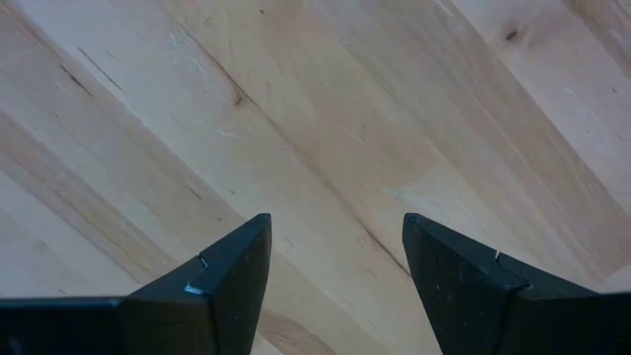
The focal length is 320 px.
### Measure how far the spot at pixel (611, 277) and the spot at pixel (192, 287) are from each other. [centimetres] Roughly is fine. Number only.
20

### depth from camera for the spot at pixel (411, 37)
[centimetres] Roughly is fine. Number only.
14

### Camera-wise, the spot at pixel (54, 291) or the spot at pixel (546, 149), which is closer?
spot at pixel (546, 149)

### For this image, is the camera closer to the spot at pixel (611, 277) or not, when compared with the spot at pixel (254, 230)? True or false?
False.

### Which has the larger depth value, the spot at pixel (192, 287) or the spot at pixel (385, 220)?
spot at pixel (385, 220)

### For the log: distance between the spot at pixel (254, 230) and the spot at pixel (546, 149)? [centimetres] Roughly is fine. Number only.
14

